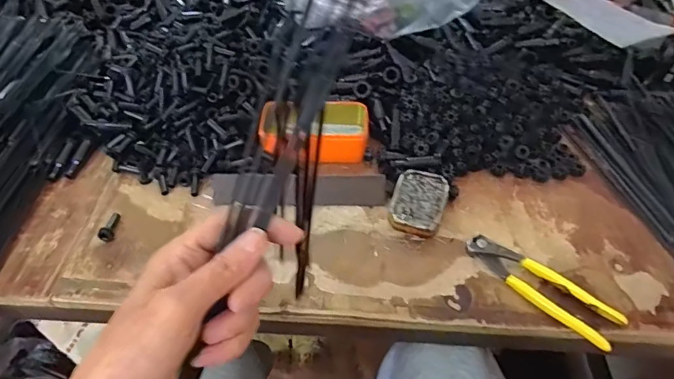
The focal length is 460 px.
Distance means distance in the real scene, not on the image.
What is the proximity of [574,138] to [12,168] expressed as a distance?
75.1 cm

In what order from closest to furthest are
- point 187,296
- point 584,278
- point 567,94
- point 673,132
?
point 187,296 → point 584,278 → point 673,132 → point 567,94

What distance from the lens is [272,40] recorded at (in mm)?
713

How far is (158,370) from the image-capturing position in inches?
8.92

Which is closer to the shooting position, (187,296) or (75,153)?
(187,296)

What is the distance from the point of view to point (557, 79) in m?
0.719

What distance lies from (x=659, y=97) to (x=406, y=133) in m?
0.335

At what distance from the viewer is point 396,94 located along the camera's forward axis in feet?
2.297

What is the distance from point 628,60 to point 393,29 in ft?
1.157

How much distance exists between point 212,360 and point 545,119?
578 millimetres

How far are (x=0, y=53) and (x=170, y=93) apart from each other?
0.921ft

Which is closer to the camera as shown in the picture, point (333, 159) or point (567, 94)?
point (333, 159)

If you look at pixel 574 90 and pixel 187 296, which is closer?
pixel 187 296

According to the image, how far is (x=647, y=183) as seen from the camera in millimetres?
598

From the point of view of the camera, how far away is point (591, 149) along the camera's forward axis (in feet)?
2.125

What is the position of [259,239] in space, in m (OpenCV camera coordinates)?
(-0.044, 0.029, 0.262)

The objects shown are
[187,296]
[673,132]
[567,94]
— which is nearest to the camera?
[187,296]

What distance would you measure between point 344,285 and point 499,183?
246 mm

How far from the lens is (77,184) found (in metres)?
0.606

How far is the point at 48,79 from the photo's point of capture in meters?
0.645

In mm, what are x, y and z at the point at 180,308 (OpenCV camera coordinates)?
(-80, 61, 231)

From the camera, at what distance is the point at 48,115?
24.51 inches

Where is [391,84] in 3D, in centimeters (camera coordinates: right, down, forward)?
(8.0, -15.6, 69.6)
